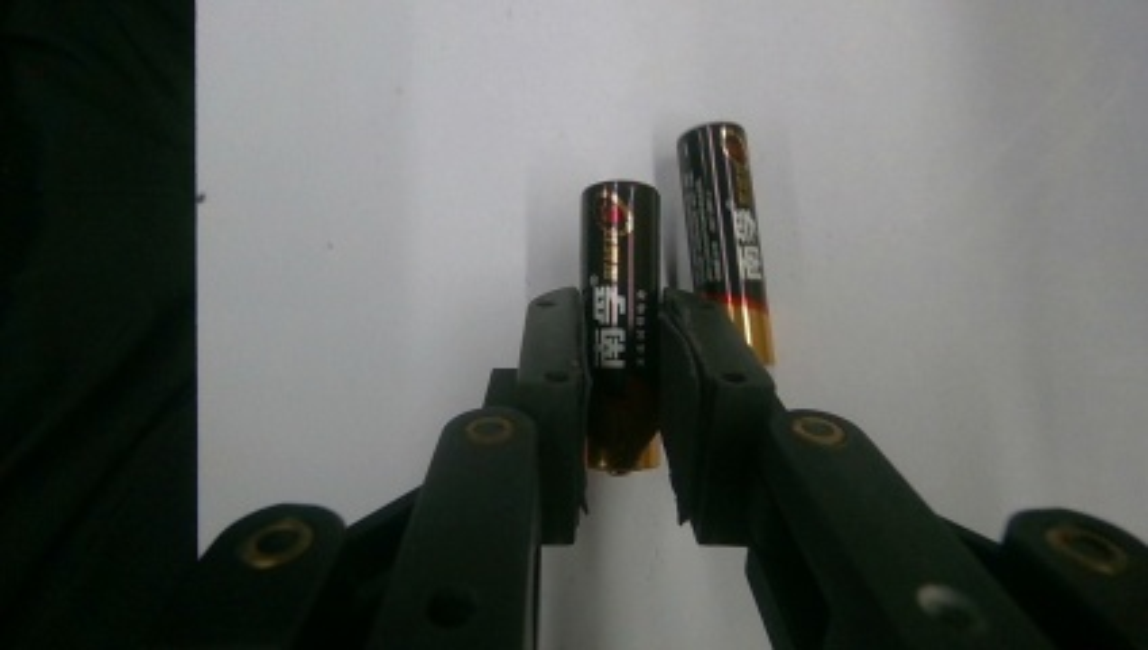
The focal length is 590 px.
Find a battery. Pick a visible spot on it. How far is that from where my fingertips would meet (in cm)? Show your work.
Where the fingertips would meet: at (619, 359), depth ≈ 11.2 cm
Battery: at (724, 234), depth ≈ 11.3 cm
Ahead = object depth − fingertip depth = 11.3 − 11.2 = 0.1 cm
Right of the fingertips ≈ 2.0 cm
Down from the fingertips ≈ -2.4 cm
Total distance = √(ahead² + right² + down²) = √(0.1² + 2.0² + (-2.4)²) = 3.1 cm
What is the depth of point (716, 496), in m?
0.079
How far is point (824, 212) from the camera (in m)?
0.128
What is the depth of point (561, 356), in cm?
8.3
